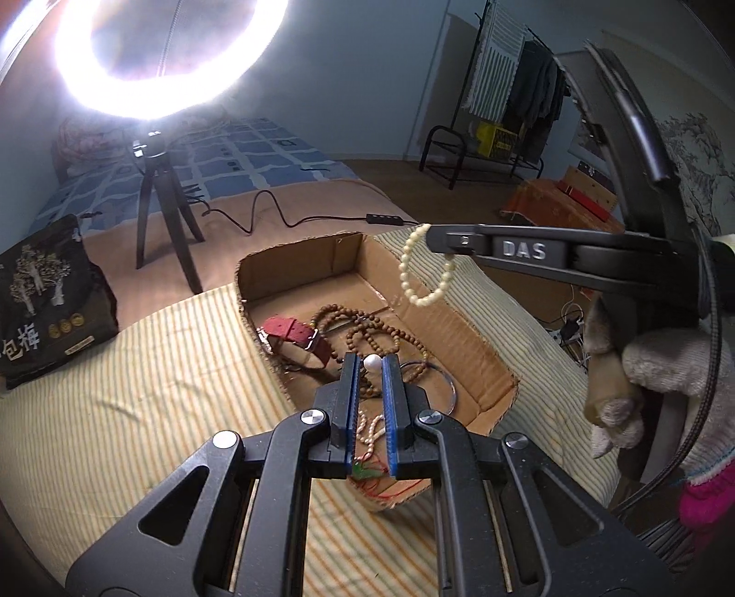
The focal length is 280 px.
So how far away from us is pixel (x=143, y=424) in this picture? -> 0.174 meters
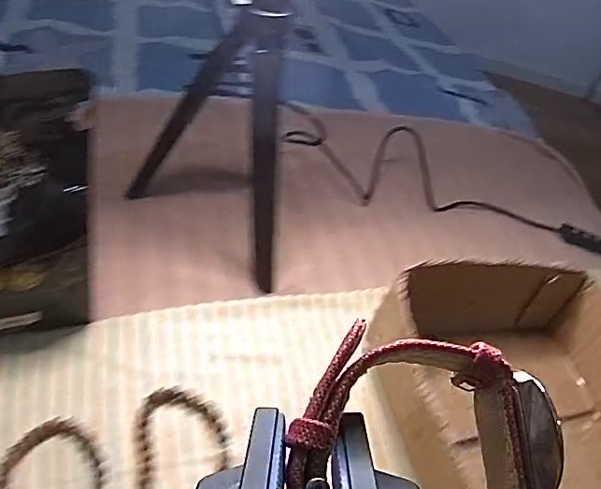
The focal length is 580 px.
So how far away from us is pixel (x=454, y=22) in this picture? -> 1.758 meters
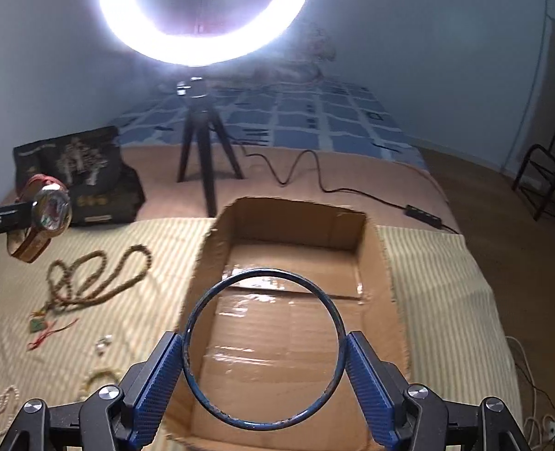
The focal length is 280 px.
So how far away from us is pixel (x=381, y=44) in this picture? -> 1.281 meters
